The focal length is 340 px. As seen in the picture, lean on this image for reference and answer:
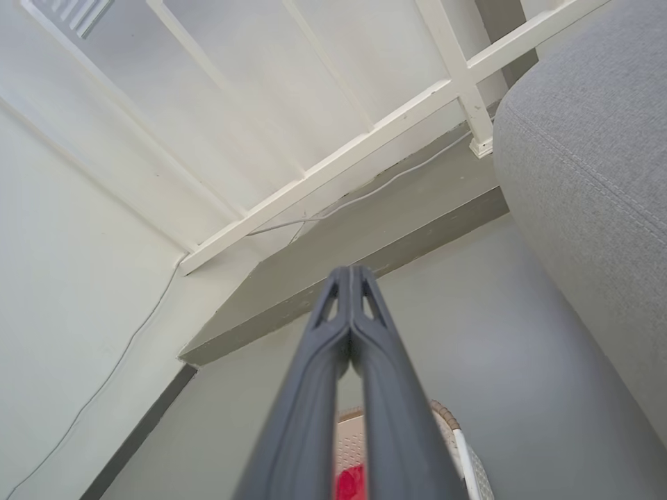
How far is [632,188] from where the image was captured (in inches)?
8.44

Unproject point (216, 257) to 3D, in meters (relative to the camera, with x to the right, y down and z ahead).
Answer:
(-0.350, 0.024, 1.024)

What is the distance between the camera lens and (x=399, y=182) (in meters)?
0.89

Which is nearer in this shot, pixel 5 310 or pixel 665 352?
pixel 665 352

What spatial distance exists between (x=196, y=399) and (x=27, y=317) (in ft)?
1.47

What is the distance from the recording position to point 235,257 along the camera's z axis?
1.06 m

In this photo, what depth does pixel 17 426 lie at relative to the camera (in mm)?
781

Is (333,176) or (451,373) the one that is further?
(333,176)

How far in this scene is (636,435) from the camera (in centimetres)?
35.7

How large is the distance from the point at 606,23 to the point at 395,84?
623mm

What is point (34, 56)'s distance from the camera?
0.71m

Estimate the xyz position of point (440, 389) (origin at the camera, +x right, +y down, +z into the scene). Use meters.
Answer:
(0.170, 0.221, 0.533)

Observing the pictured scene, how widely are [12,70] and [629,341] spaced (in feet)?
3.62

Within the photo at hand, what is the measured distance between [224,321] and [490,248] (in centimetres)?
71.8

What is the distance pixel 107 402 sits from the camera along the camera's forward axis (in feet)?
2.95

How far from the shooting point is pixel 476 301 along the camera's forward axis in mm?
596

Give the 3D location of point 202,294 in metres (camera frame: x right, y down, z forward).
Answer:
(-0.388, 0.133, 1.013)

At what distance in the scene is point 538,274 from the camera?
555 millimetres

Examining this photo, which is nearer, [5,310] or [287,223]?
[5,310]

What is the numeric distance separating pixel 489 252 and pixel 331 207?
0.52 meters

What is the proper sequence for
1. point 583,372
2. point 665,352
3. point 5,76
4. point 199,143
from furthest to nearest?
point 199,143 → point 5,76 → point 583,372 → point 665,352

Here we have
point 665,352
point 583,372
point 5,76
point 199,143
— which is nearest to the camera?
point 665,352

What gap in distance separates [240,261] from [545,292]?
82.6 centimetres
